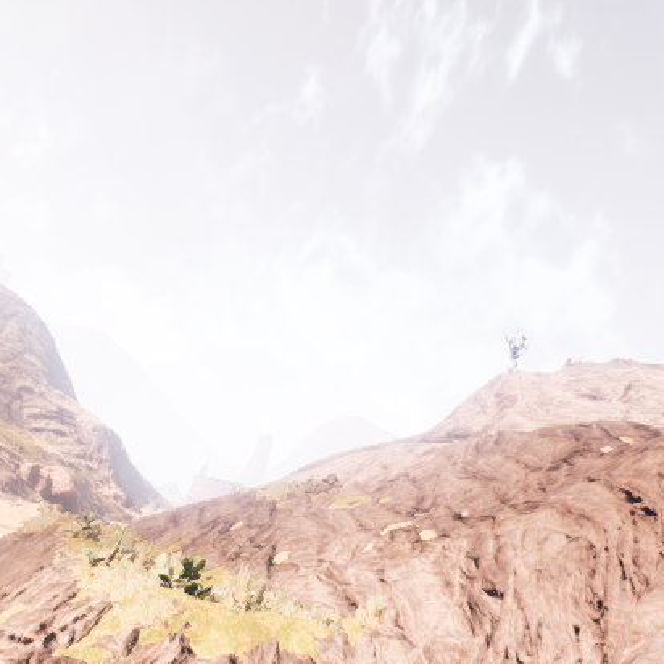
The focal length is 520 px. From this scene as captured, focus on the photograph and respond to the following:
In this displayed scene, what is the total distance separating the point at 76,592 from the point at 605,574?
21.6 feet

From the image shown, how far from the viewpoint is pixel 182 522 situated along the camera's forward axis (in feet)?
39.8

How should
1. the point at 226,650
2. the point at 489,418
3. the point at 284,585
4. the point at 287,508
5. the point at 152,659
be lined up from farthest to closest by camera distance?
the point at 489,418 → the point at 287,508 → the point at 284,585 → the point at 226,650 → the point at 152,659

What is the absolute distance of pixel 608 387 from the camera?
1377 inches

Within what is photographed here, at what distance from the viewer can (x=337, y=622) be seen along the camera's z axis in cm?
649

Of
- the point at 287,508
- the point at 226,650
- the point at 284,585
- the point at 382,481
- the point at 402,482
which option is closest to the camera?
the point at 226,650

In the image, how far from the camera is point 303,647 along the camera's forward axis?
5.53 meters

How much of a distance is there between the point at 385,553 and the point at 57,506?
122ft

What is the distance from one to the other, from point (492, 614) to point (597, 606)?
127 centimetres

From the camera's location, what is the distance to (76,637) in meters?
4.83

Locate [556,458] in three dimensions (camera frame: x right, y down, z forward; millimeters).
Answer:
(4469, 2538, 10865)

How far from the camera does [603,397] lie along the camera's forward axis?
3398 centimetres

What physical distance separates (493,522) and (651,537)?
2337 mm

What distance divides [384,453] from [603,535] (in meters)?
10.2

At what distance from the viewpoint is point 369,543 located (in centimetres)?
894

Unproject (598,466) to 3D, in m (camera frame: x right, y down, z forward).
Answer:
(4.57, 2.32, 9.40)

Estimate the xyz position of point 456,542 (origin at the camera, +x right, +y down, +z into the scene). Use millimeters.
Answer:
(1947, 3349, 8529)

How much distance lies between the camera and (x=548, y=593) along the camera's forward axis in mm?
7144

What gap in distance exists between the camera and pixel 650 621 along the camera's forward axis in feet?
19.4

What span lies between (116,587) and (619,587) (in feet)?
20.4

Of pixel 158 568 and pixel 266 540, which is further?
pixel 266 540

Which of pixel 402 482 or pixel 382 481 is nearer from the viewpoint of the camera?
pixel 402 482

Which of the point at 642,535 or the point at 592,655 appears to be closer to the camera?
the point at 592,655
